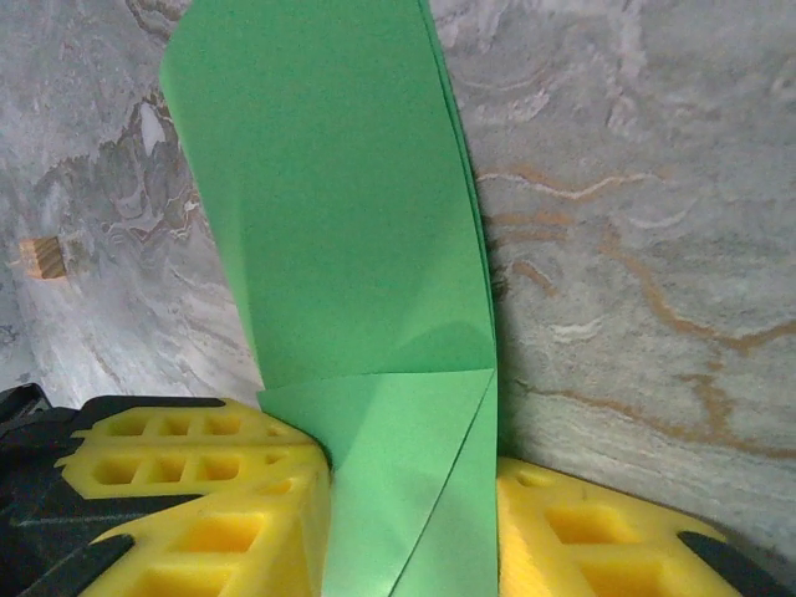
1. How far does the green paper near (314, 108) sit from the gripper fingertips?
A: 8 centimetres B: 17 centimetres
A: 8 centimetres
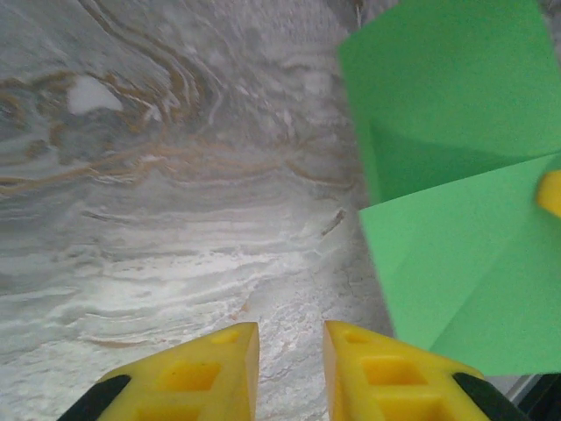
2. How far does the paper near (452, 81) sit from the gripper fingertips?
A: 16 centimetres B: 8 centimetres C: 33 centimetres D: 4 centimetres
A: 16 centimetres
